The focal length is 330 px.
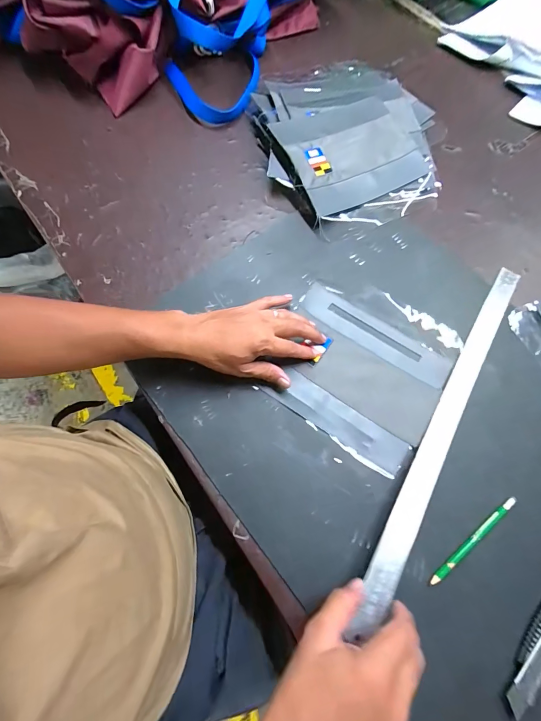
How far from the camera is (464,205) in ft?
1.763

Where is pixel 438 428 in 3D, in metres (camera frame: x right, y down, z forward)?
(0.203, 0.082, 0.396)

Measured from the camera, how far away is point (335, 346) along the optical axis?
1.466 ft

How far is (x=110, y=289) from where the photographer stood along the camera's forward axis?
48.1 cm

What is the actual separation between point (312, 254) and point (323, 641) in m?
0.455

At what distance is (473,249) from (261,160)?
378 millimetres

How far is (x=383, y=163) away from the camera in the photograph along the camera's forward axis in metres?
0.535

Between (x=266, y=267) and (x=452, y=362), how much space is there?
0.291m

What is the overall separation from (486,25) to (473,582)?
110.7 cm

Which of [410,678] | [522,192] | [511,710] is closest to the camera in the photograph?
[410,678]

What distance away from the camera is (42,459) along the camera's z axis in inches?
11.83

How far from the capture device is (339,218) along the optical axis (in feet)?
1.698

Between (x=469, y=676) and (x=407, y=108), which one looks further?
(x=407, y=108)

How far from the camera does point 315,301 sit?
0.467m

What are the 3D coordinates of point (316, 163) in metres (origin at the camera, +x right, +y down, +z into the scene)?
(0.072, -0.308, 0.514)

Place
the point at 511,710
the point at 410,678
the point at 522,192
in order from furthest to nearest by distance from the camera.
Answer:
the point at 522,192 → the point at 511,710 → the point at 410,678

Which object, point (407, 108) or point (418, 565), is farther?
point (407, 108)

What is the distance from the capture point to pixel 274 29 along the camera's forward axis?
66.6 cm

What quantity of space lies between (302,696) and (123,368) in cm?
117.8

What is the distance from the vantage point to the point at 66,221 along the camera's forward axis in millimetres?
522

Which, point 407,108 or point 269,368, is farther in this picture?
point 407,108

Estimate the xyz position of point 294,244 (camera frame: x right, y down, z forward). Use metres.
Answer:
(0.037, -0.178, 0.504)

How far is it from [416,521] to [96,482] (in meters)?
0.323
